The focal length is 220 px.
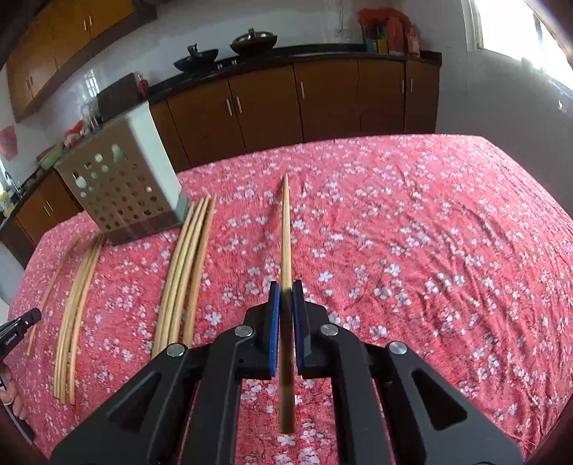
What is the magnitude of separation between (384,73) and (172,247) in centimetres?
155.0

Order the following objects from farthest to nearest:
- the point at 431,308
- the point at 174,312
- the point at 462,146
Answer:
the point at 462,146
the point at 174,312
the point at 431,308

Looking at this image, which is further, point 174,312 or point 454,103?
point 454,103

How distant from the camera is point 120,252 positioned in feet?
0.74

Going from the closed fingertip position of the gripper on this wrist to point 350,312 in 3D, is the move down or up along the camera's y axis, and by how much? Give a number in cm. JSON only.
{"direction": "down", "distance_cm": 2.0}

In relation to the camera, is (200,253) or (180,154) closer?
(200,253)

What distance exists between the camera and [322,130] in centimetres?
131.9

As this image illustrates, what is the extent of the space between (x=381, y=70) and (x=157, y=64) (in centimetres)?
165.7

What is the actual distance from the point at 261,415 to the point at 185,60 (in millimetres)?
1568

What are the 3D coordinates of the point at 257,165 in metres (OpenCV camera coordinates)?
(-0.042, -0.098, 0.312)

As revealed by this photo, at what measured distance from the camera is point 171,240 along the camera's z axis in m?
0.23

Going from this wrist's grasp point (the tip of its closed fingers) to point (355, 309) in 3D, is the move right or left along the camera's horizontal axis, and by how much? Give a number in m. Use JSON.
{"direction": "right", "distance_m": 0.048}

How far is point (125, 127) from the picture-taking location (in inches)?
5.63

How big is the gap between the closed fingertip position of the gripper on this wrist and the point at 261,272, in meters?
0.06

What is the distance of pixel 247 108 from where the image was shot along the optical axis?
1.13 meters

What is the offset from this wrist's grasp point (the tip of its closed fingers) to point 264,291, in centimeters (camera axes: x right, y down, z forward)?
(-1.8, 0.9, 3.8)

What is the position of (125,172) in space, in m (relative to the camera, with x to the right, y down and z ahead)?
(-0.163, -0.061, 0.176)

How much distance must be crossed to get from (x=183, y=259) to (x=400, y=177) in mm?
269

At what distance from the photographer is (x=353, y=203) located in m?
0.23

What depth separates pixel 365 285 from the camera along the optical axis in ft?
0.51

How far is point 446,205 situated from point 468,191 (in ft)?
0.20

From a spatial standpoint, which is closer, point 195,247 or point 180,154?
point 195,247

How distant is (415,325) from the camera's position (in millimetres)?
125

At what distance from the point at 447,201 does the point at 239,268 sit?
0.24 meters

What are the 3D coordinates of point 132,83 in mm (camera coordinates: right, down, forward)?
(-1232, -1199, 1134)

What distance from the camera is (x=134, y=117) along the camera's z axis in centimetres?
14.6

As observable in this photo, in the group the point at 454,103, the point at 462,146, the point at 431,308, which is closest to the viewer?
the point at 431,308
